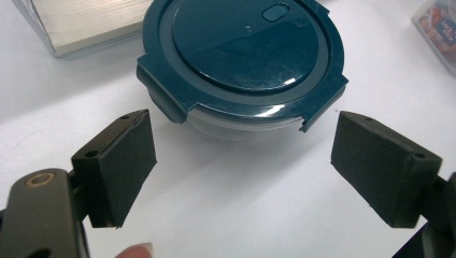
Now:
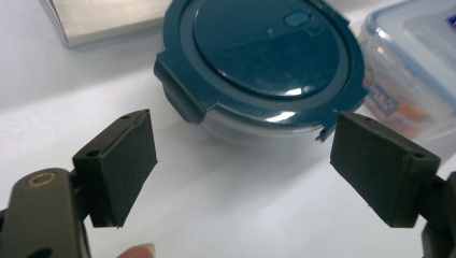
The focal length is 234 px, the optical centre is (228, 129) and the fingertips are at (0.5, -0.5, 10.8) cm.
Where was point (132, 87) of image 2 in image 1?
[122, 91]
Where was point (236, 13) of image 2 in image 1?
[214, 12]
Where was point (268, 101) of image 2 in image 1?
[248, 97]
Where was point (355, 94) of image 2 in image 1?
[335, 83]
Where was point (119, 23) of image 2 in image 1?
[105, 29]
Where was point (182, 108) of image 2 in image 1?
[166, 109]
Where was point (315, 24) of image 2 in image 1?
[294, 16]
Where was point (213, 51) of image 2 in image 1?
[192, 51]
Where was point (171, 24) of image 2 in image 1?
[150, 27]
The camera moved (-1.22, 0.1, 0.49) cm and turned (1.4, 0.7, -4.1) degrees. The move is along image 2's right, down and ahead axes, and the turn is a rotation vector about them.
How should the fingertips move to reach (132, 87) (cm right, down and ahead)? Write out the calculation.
Match in image 1: (122, 91)
Lens distortion: small, but there's too little parallax to triangulate reliably
Depth by eye ≈ 20.5 cm
Right of the camera = (x − centre x) × depth ÷ focal length = (132 − 228) × 20.5 ÷ 234 = -8.4 cm
Down from the camera = (y − centre y) × depth ÷ focal length = (87 − 129) × 20.5 ÷ 234 = -3.7 cm
From the fingertips = (right, down, depth) − fingertips = (-8.4, -3.7, 20.5) − (0.5, -0.5, 10.8) = (-8.9, -3.2, 9.7) cm
If I closed now, would that point be between the fingertips? no
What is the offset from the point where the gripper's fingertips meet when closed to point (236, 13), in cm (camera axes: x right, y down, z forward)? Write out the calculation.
Match in image 1: (214, 12)
Lens distortion: small
With the camera's turn undone = (214, 12) rotated by (-1.4, -0.7, 4.1) degrees = (219, 18)
Disparity in x = 219 − 236 = -17 px
Pixels from centre = 219 − 228 = -9 px
Depth = (focal length × move right − pixels from centre × move ahead) ÷ disparity = (234 × (-1.22) − (-9) × 0.49) ÷ (-17) = (-285.48 − (-4.41)) ÷ (-17) = -281.07 ÷ (-17) = 16.5 cm
Right of the camera = (x − centre x) × depth ÷ focal length = (236 − 228) × 16.5 ÷ 234 = 0.6 cm
Down from the camera = (y − centre y) × depth ÷ focal length = (13 − 129) × 16.5 ÷ 234 = -8.2 cm
From the fingertips = (right, down, depth) − fingertips = (0.6, -8.2, 16.5) − (0.5, -0.5, 10.8) = (0.1, -7.7, 5.7) cm
If I closed now, would that point be between the fingertips? no
